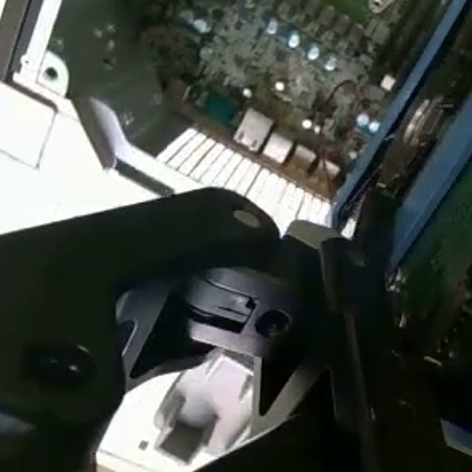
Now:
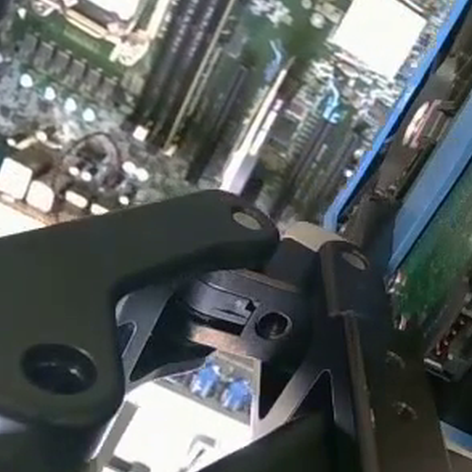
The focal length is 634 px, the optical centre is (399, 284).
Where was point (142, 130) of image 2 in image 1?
[389, 80]
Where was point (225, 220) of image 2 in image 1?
on the gripper
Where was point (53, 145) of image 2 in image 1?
[284, 97]
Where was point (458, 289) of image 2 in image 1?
moved
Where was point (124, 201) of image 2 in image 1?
[353, 156]
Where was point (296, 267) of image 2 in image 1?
on the gripper
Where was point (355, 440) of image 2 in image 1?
on the gripper
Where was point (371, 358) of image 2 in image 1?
on the gripper
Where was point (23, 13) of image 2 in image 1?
out of view
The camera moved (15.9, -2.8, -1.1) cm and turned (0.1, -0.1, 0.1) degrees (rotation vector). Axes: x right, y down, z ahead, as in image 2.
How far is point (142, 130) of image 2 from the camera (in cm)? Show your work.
Same point in image 1: (389, 80)
Lens distortion: small
With the camera's turn undone = (389, 80) rotated by (-0.1, 0.1, -0.1) degrees = (390, 81)
Parallax in x = 390 - 142 = 248 px
Pixels from centre = 390 - 399 = -9 px
Depth = (focal length * move right - pixels from centre * move ahead) / parallax = (634 * 15.9 - (-9) * (-1.1)) / 248 = (10080.6 - 9.9) / 248 = 10070.7 / 248 = 40.6 cm
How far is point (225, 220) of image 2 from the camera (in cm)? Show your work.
Same point in image 1: it moves with the camera, so can't triangulate
Depth by eye ~ 10.1 cm
